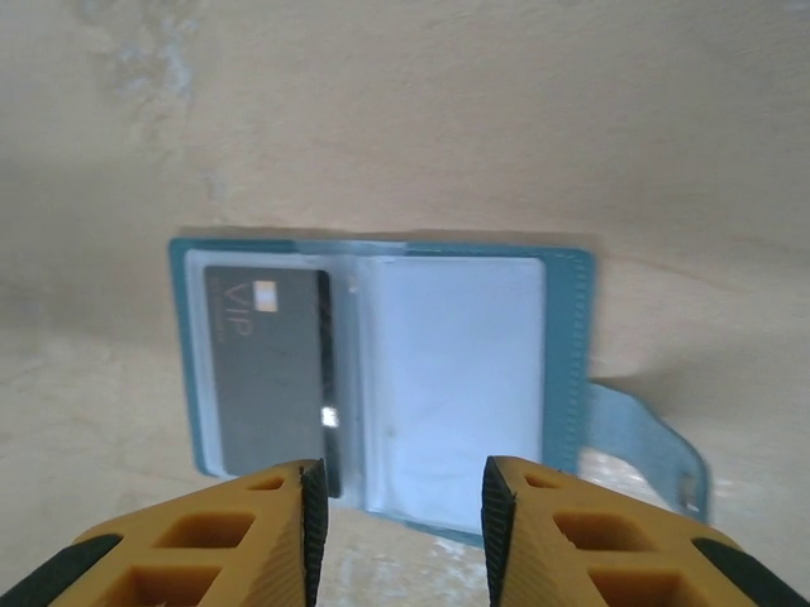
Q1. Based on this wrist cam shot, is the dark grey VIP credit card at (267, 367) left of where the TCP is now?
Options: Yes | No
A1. Yes

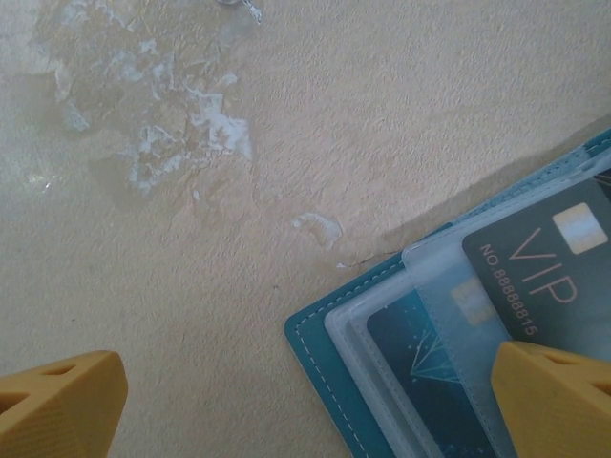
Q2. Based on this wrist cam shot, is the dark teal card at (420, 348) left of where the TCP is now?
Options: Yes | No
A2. No

